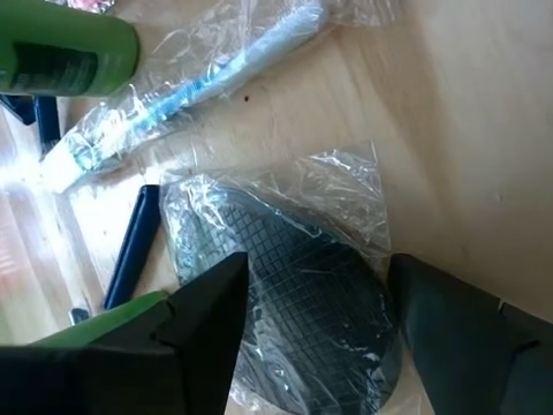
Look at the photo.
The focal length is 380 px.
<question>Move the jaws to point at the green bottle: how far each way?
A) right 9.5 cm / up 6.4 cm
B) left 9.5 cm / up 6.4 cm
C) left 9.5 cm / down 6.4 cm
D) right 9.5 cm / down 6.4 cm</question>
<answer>B</answer>
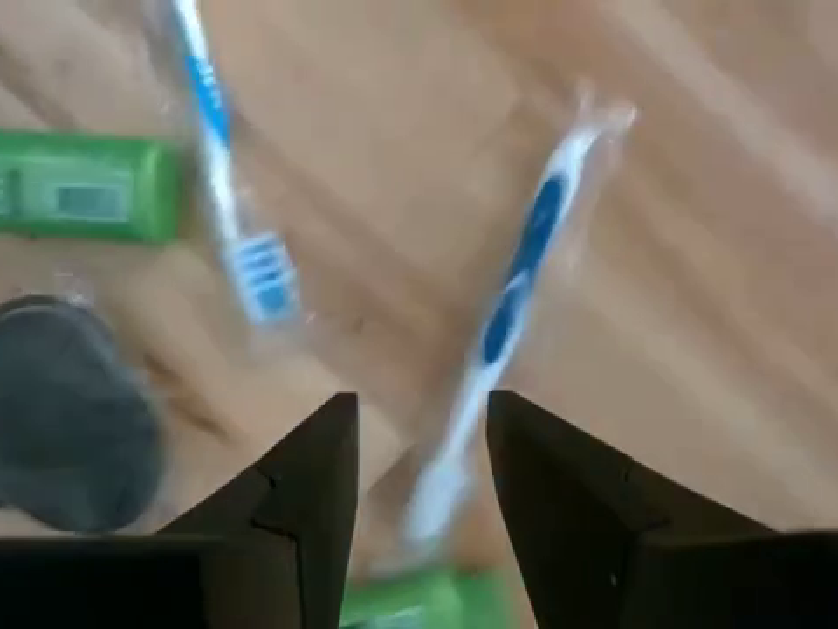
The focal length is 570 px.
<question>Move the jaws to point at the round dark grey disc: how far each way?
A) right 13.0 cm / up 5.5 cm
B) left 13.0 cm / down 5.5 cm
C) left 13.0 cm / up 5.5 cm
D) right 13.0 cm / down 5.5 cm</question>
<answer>B</answer>
